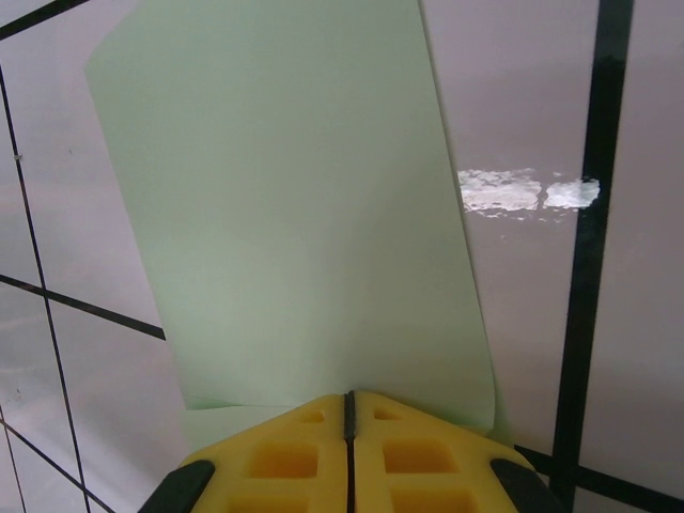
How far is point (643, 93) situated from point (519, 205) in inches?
0.83

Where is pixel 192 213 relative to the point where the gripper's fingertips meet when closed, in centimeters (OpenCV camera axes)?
(-4.2, -4.7, 1.9)

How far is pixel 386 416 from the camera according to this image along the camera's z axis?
0.261 ft

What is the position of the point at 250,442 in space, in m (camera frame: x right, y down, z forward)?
(-0.015, 0.030, 0.069)

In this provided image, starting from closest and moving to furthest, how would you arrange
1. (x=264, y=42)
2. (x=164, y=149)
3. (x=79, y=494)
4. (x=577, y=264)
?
1. (x=577, y=264)
2. (x=264, y=42)
3. (x=164, y=149)
4. (x=79, y=494)

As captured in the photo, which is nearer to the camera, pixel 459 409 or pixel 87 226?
pixel 459 409

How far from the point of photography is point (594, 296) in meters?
0.063

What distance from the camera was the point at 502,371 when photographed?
0.242 feet

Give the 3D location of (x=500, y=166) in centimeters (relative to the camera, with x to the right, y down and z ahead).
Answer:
(2.5, -1.5, 6.7)

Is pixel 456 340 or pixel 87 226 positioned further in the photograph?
pixel 87 226

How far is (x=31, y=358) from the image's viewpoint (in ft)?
0.680

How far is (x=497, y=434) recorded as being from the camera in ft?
0.252

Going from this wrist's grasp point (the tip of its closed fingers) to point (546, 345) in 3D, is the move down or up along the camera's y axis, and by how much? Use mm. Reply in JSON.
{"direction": "up", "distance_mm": 21}

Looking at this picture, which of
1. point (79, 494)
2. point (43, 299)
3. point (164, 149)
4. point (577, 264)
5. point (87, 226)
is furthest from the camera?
point (79, 494)

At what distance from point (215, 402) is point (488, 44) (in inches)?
4.49

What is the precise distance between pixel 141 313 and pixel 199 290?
34 millimetres

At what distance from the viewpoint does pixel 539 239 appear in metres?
0.066

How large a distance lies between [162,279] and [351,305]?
0.068 metres

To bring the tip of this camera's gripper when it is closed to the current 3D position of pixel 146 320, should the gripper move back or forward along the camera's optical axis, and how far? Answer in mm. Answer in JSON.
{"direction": "forward", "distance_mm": 44}

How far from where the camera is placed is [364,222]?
0.083 metres

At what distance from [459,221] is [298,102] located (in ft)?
0.134

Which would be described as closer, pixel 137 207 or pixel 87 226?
pixel 137 207

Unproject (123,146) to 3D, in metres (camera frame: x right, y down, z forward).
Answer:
(-0.065, -0.034, 0.124)

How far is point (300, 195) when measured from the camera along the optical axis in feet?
0.297

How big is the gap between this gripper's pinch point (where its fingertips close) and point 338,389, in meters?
0.007

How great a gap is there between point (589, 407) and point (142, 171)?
0.122 metres

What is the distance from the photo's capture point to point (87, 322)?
163mm
